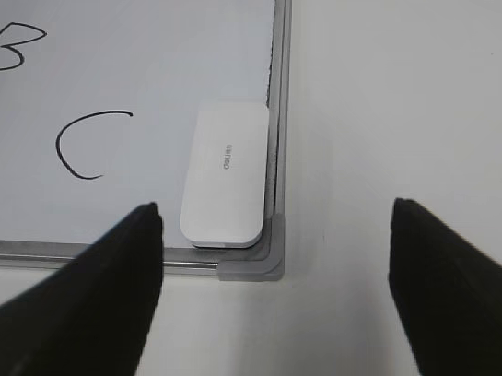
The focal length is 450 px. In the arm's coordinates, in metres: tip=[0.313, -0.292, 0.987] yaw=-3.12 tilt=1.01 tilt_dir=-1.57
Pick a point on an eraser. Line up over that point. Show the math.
Eraser: at (226, 173)
Where the gripper would land: (264, 353)
Gap right in the image ≈ -0.030 m
Gap up in the image ≈ 0.133 m
Image right, in the arm's axes = (cos(yaw), sin(yaw)) = (cos(-3.12), sin(-3.12)) = (-1.000, -0.022)
Image up, in the arm's axes = (-sin(yaw), cos(yaw)) = (0.022, -1.000)
Move = gap right × image right + gap up × image up = -0.030 × (-1.000, -0.022) + 0.133 × (0.022, -1.000) = (0.033, -0.132) m
Goal = tip + move = (0.313, -0.292) + (0.033, -0.132) = (0.346, -0.424) m
Length of the move = √(0.033² + (-0.132)²) = 0.136 m
Lined up to begin with (within 0.02 m)? 0.136 ≥ 0.02, so no
